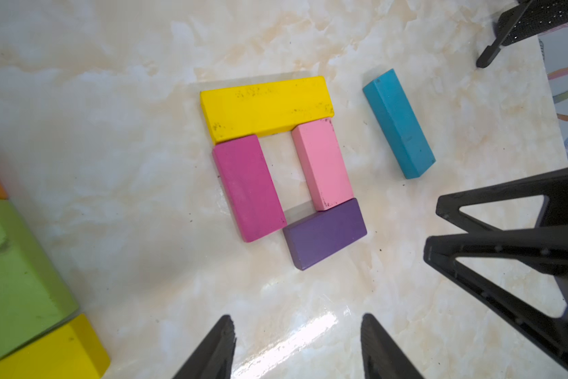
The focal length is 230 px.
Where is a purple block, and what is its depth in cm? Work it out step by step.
Location: (325, 231)
Endpoints: (289, 250), (362, 216)
Size in pixels = √((362 - 289)² + (250 - 216)²) = 81 px
Real size ≈ 6.1 cm
Distance from the camera = focal length · real size / size in pixels = 230 · 6.1 / 81 = 17.3 cm
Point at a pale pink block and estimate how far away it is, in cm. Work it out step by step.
Location: (314, 135)
Endpoints: (303, 170), (342, 157)
Size in pixels = √((342 - 303)² + (170 - 157)²) = 41 px
Real size ≈ 3.1 cm
Distance from the camera = focal length · real size / size in pixels = 230 · 3.1 / 41 = 17.4 cm
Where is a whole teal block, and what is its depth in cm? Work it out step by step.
Location: (384, 92)
Endpoints: (377, 78), (422, 173)
Size in pixels = √((422 - 377)² + (173 - 78)²) = 105 px
Real size ≈ 8.8 cm
Distance from the camera = focal length · real size / size in pixels = 230 · 8.8 / 105 = 19.3 cm
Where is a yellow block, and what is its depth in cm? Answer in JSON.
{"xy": [54, 369], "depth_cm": 10.3}
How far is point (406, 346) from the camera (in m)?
0.203
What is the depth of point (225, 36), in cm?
15.9
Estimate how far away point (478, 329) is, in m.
0.243
